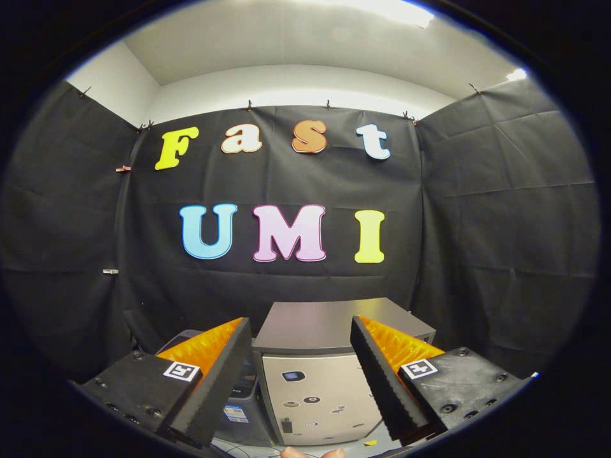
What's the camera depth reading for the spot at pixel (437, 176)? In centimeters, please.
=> Looking through the camera, the spot at pixel (437, 176) is about 101.1 centimetres away.
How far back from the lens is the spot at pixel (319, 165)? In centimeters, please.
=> The camera's distance to the spot at pixel (319, 165) comes out to 106.7 centimetres.
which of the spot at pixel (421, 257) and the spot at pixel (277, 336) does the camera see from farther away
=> Between the spot at pixel (421, 257) and the spot at pixel (277, 336), the more distant from the lens is the spot at pixel (421, 257).
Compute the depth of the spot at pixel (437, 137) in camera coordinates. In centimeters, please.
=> The camera is separated from the spot at pixel (437, 137) by 98.4 centimetres.
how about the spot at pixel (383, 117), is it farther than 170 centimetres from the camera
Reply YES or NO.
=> NO
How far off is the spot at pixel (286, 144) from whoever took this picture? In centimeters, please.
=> In this image, the depth of the spot at pixel (286, 144) is roughly 107.1 centimetres.
